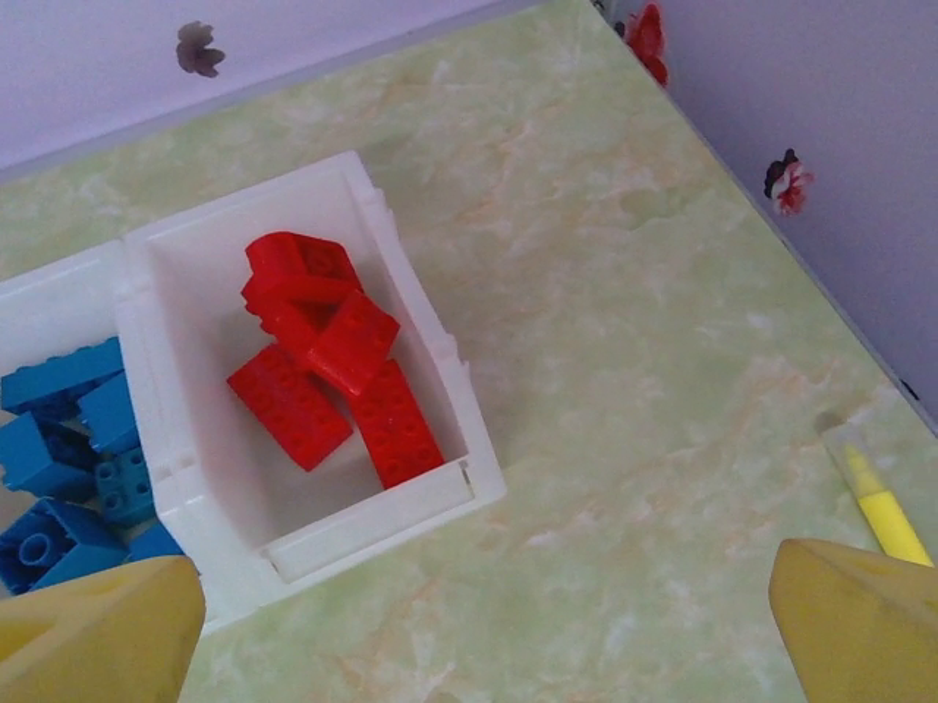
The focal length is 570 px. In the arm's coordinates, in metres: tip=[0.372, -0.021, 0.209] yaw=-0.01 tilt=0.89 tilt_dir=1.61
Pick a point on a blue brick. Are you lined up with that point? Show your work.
Blue brick: pixel (47, 457)
Spot straight below the gripper: (510, 613)
Offset right in the image ≈ -0.208 m
Offset up in the image ≈ 0.066 m
Image right, in the arm's axes = (cos(yaw), sin(yaw)) = (cos(-0.01), sin(-0.01)) = (1.000, -0.010)
Image up, in the arm's axes = (-sin(yaw), cos(yaw)) = (0.010, 1.000)
Move = offset right × image right + offset up × image up = -0.208 × (1.000, -0.010) + 0.066 × (0.010, 1.000) = (-0.207, 0.068) m
Goal = tip + move = (0.372, -0.021) + (-0.207, 0.068) = (0.165, 0.047) m
Length of the move = √((-0.207)² + 0.068²) = 0.218 m
Lined up (within 0.02 m)? 0.218 ≥ 0.02, so no
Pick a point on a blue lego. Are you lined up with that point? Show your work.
Blue lego: pixel (44, 388)
Spot straight below the gripper: (510, 613)
Offset right in the image ≈ -0.234 m
Offset up in the image ≈ 0.107 m
Image right, in the arm's axes = (cos(yaw), sin(yaw)) = (cos(-0.01), sin(-0.01)) = (1.000, -0.010)
Image up, in the arm's axes = (-sin(yaw), cos(yaw)) = (0.010, 1.000)
Move = offset right × image right + offset up × image up = -0.234 × (1.000, -0.010) + 0.107 × (0.010, 1.000) = (-0.233, 0.109) m
Goal = tip + move = (0.372, -0.021) + (-0.233, 0.109) = (0.139, 0.088) m
Length of the move = √((-0.233)² + 0.109²) = 0.257 m
Lined up (within 0.02 m)? 0.257 ≥ 0.02, so no
